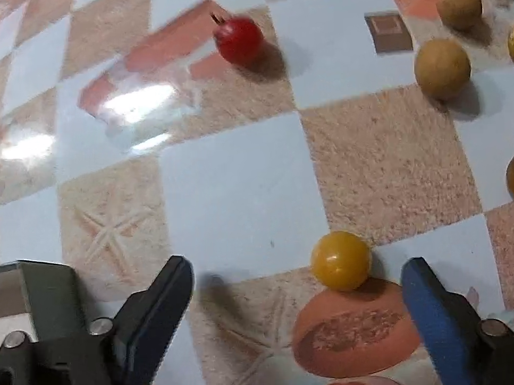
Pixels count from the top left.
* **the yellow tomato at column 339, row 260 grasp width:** 2.1 cm
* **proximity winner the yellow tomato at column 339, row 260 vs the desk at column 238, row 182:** The yellow tomato
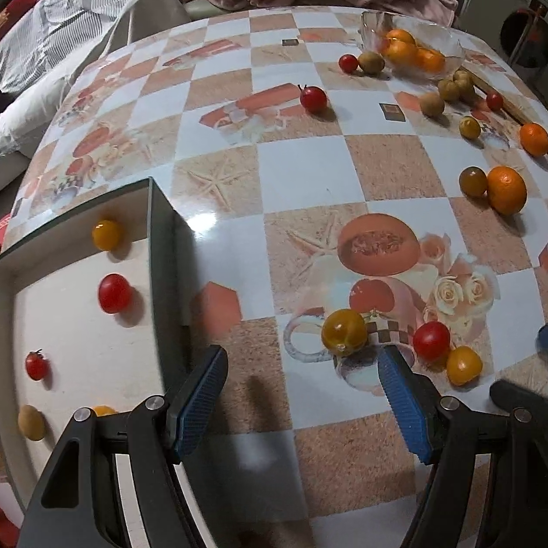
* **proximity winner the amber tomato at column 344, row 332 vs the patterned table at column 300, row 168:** The amber tomato
